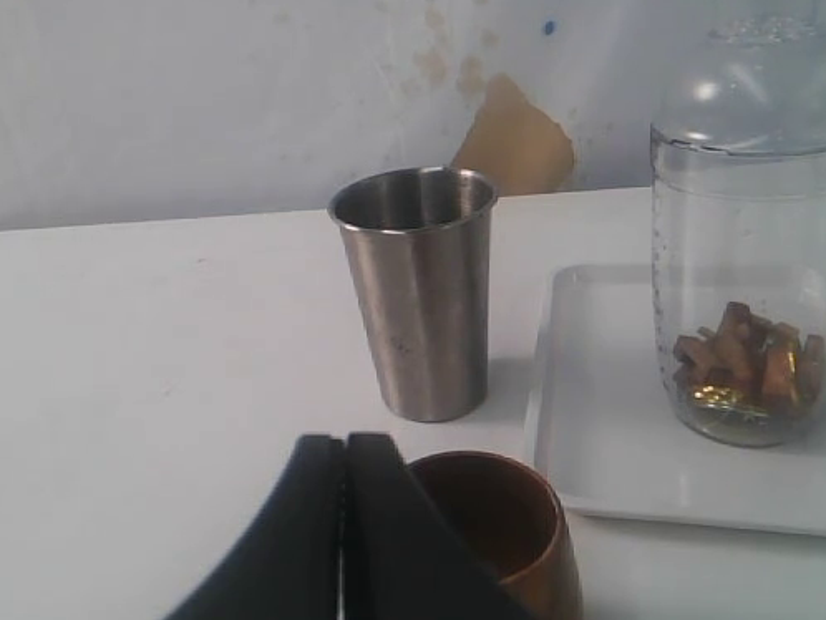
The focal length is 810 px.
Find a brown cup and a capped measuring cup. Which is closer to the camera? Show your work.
Brown cup: at (506, 537), depth ~ 29.3 cm
Capped measuring cup: at (750, 280), depth ~ 34.4 cm
Compare the depths: 29.3 < 34.4
Answer: brown cup
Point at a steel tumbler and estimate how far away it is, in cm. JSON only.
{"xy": [418, 300], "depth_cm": 38.5}
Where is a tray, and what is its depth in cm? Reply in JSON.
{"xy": [594, 430], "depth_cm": 40.9}
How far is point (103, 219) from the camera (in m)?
0.838
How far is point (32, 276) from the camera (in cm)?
68.4
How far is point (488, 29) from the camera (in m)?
0.708
